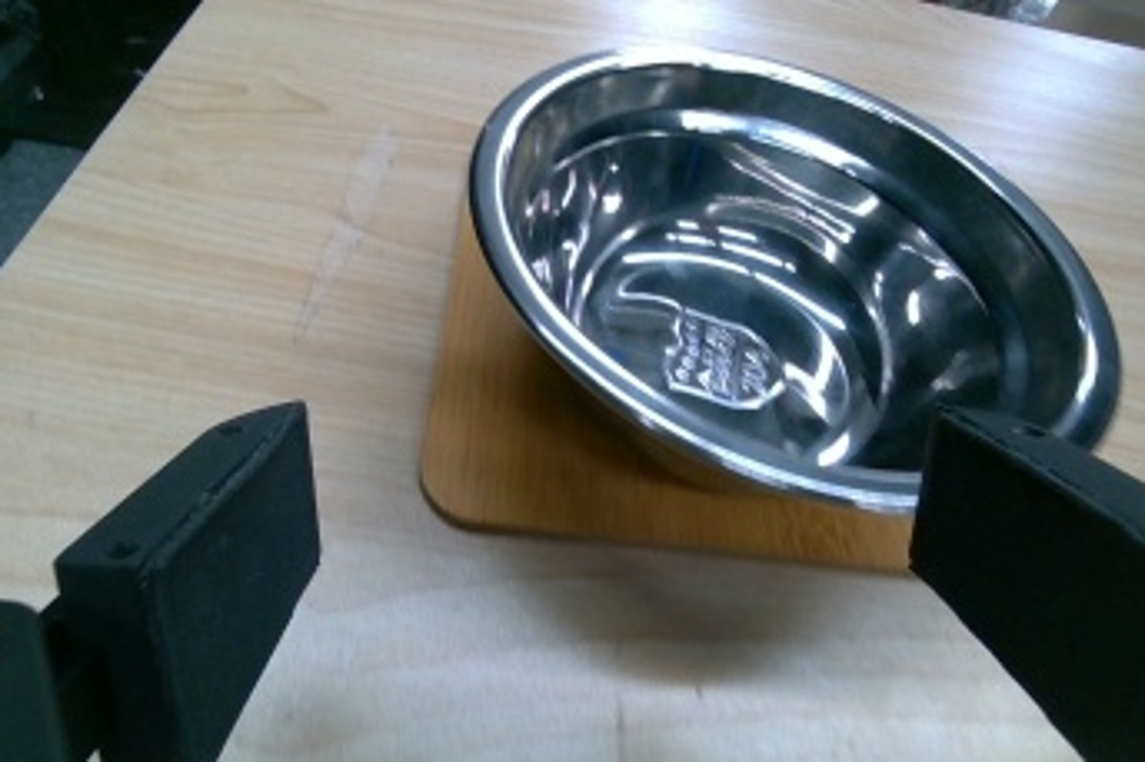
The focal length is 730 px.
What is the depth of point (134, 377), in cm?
15.9
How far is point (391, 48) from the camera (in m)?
0.258
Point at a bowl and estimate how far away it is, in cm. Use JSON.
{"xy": [777, 284], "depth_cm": 19.8}
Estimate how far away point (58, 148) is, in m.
1.151
